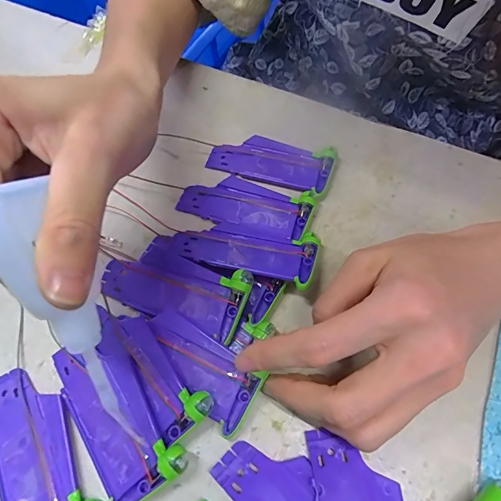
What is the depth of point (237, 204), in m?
0.253
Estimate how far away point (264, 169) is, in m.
0.271
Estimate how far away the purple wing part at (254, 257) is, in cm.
23.2
